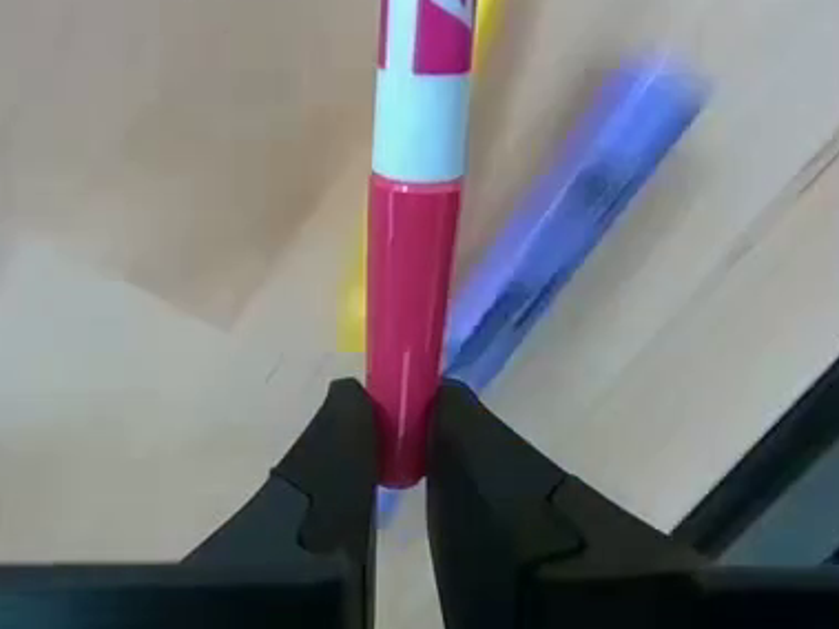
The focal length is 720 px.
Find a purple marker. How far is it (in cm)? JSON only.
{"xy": [570, 202], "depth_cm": 15.0}
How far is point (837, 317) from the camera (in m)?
0.187
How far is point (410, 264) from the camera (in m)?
0.085
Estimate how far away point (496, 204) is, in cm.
15.7
